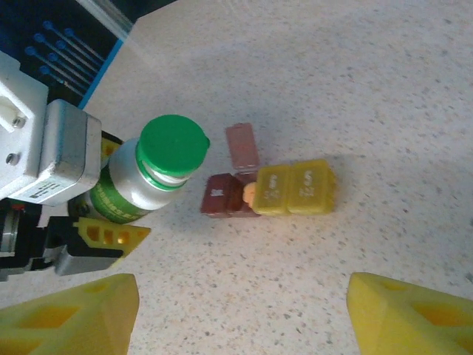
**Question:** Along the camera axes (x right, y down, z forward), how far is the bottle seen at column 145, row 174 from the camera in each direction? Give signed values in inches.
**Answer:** (-2.1, -0.1, 6.7)

